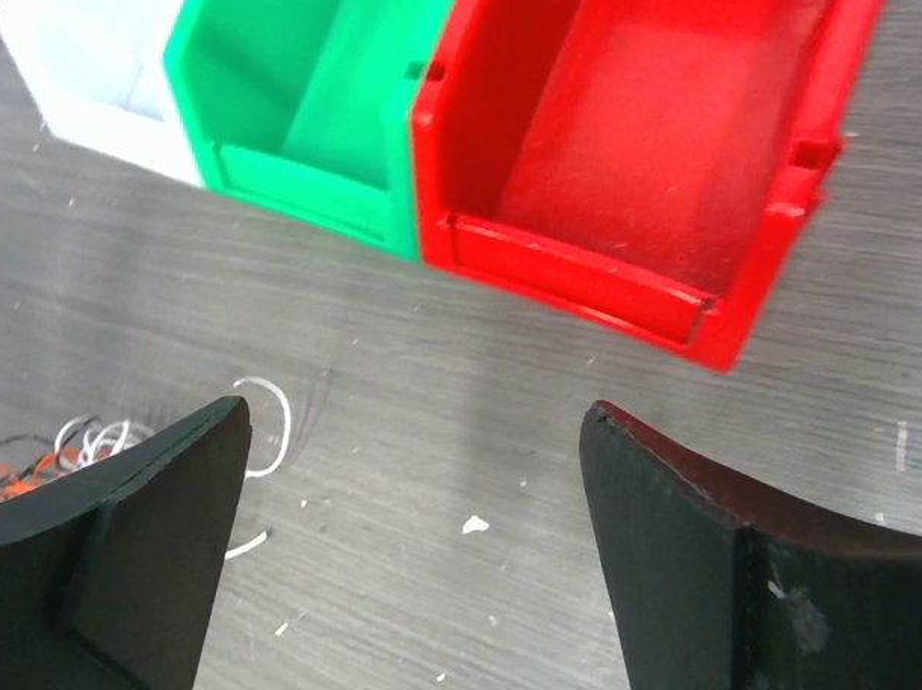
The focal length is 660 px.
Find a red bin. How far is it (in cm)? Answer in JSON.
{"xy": [632, 97], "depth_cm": 26.5}
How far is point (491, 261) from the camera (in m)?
0.24
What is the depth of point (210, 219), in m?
0.35
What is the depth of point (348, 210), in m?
0.27
